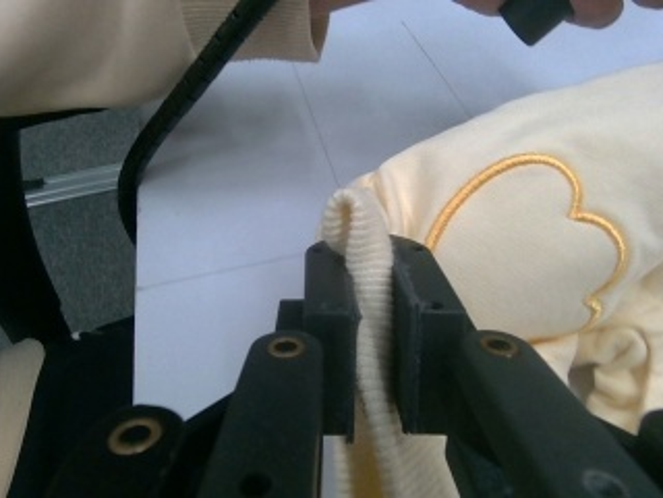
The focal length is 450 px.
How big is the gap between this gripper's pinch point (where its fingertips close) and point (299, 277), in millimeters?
100

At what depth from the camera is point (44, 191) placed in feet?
3.591

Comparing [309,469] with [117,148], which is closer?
[309,469]

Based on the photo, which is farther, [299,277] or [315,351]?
[299,277]

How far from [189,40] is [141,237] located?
10.3 cm

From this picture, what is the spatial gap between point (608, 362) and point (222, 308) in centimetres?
16.1

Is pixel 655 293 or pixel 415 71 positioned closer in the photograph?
pixel 655 293

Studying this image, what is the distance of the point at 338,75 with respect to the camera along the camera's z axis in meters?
0.303

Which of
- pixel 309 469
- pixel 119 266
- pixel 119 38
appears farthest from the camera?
pixel 119 266

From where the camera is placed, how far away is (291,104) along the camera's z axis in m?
0.286

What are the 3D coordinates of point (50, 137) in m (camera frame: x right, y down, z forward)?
(-0.767, -0.303, 1.207)

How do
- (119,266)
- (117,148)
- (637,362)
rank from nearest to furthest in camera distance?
(637,362)
(119,266)
(117,148)

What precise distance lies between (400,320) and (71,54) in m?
0.229

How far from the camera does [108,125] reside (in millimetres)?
1229

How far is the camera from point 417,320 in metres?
0.077

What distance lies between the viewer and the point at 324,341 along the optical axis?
7.9cm

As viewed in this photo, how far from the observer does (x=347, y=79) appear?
0.300 metres

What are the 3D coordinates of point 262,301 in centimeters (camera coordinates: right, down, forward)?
(-3.1, 2.4, 20.3)

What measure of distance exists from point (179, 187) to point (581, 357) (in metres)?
0.209

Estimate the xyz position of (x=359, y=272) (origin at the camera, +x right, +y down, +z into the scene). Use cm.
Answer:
(0.6, 0.5, 9.4)

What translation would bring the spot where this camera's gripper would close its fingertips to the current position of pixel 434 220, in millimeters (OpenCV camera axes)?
(26, -15, 33)

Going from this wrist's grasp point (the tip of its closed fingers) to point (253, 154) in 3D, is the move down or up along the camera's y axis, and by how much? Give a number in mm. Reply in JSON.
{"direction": "up", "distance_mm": 61}

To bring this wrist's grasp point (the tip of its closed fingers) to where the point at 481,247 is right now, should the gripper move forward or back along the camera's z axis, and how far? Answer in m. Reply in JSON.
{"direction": "forward", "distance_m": 0.034}

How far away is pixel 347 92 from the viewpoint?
0.957 ft

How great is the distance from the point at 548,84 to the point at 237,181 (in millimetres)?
211

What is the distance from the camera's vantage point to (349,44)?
32.5 cm

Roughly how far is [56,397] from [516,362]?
0.271 metres
